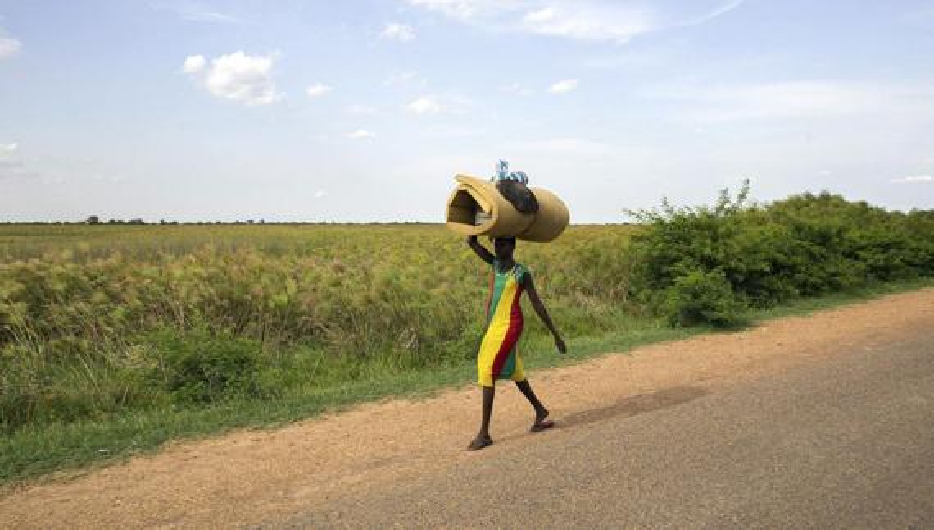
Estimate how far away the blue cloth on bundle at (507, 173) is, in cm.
561.7
